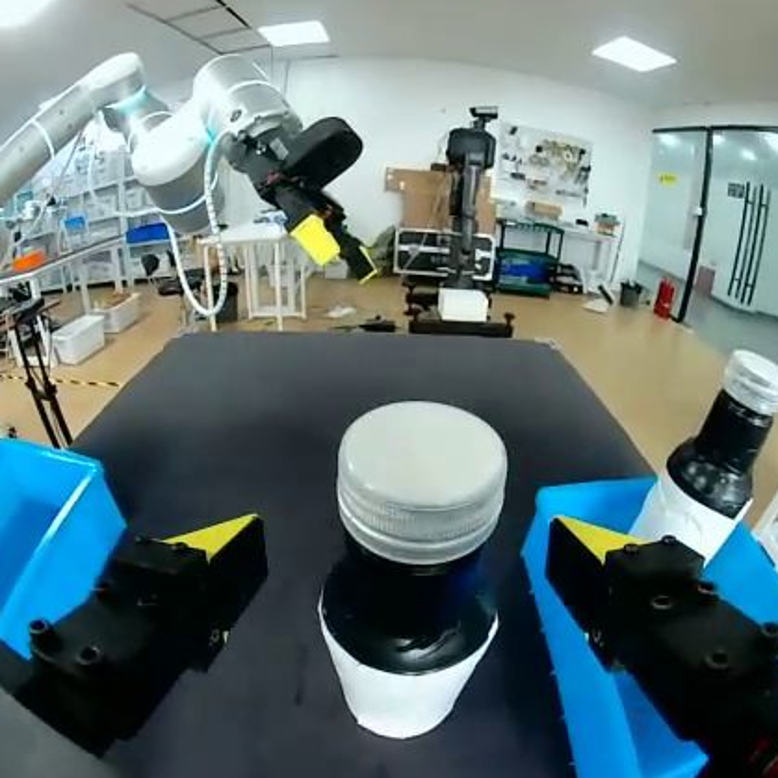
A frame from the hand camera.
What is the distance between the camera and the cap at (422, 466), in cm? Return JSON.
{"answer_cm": 8.3}
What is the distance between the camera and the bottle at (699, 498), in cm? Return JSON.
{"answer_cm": 16.6}
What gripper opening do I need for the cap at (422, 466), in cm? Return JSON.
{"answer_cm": 3.6}
